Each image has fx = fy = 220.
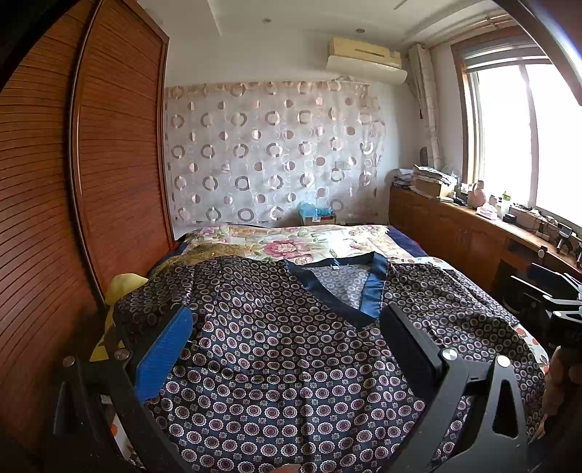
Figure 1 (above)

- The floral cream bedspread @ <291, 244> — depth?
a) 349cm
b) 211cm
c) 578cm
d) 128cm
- d) 128cm
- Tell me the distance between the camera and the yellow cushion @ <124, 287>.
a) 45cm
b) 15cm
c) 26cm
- a) 45cm
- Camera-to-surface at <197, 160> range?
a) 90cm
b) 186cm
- b) 186cm
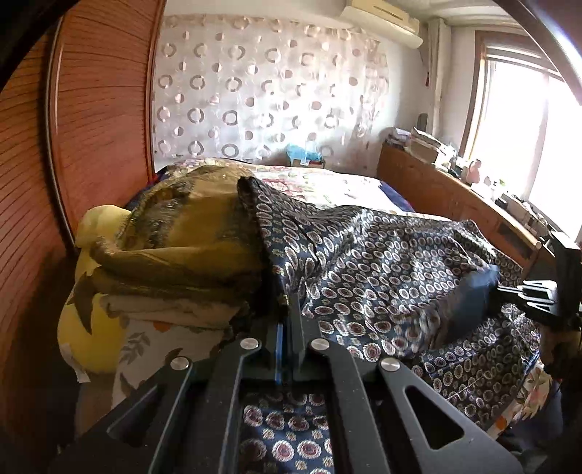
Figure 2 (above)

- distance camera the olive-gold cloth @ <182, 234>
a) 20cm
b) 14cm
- a) 20cm
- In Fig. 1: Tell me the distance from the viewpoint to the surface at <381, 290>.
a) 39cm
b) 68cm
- a) 39cm
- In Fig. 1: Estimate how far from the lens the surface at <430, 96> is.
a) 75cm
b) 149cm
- b) 149cm
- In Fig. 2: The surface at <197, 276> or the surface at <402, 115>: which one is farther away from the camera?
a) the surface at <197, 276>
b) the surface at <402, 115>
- b) the surface at <402, 115>
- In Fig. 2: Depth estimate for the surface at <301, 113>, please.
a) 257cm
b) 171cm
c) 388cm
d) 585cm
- b) 171cm
